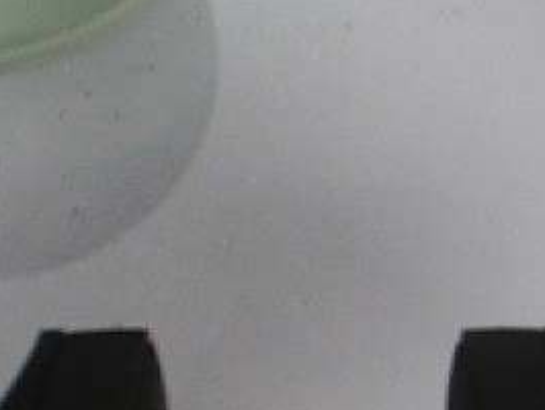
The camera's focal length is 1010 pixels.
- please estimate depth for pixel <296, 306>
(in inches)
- 11.8 inches
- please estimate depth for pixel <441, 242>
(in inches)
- 11.9 inches
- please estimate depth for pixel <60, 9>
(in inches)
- 12.2 inches
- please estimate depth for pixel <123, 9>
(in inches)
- 10.0 inches
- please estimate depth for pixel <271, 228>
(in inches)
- 11.9 inches
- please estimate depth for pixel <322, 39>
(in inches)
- 12.4 inches
